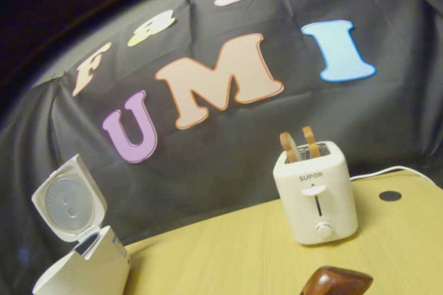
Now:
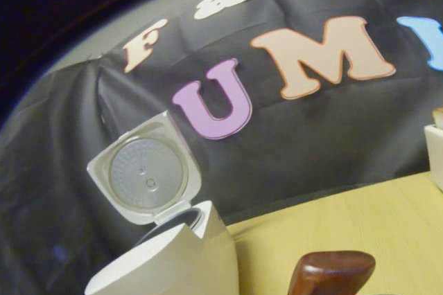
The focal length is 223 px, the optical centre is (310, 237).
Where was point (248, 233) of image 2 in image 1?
[147, 249]
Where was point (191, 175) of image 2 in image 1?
[97, 206]
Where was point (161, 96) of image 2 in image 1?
[95, 121]
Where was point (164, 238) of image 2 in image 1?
[63, 261]
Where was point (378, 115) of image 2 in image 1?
[262, 137]
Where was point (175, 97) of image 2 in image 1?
[104, 123]
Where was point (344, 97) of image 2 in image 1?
[233, 120]
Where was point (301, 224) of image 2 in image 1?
[179, 243]
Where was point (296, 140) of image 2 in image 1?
[191, 165]
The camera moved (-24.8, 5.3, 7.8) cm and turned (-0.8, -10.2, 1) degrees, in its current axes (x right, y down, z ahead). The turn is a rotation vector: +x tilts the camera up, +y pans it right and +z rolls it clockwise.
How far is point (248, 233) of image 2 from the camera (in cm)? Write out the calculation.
Same point in image 1: (147, 249)
Lens distortion: too large to triangulate
Depth ≈ 59.0 cm
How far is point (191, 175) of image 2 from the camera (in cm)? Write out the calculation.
Same point in image 1: (97, 206)
Lens distortion: too large to triangulate
Depth ≈ 39.5 cm
